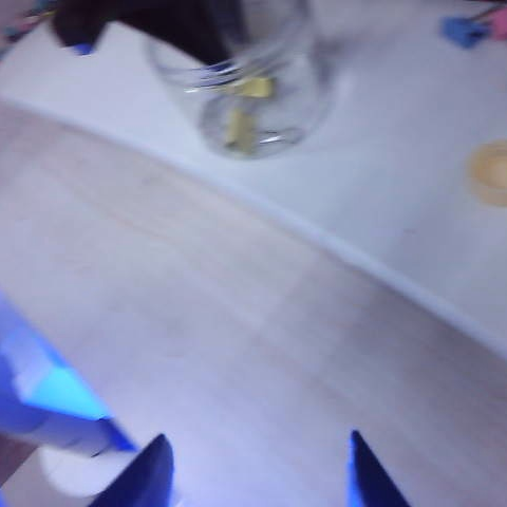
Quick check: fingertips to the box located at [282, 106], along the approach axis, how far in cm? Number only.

26.2

